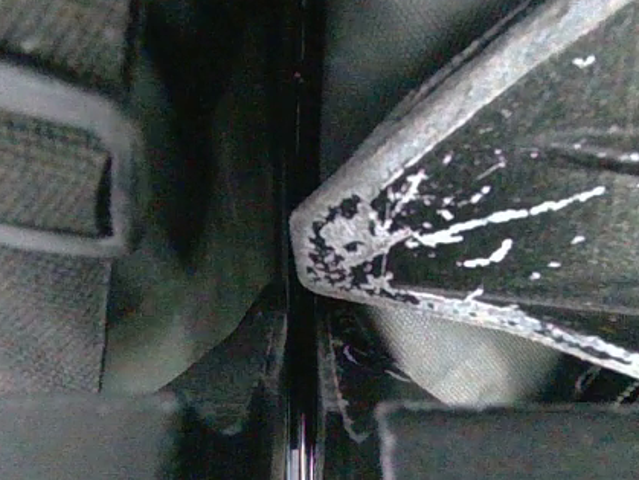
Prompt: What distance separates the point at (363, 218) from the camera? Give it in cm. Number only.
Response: 7.4

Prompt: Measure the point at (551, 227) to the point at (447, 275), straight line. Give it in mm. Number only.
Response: 14

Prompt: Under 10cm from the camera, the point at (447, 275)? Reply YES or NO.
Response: YES

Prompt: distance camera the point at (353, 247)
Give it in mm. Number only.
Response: 77

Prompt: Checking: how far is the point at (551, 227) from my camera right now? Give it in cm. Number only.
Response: 6.6

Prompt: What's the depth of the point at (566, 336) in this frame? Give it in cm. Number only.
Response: 7.0

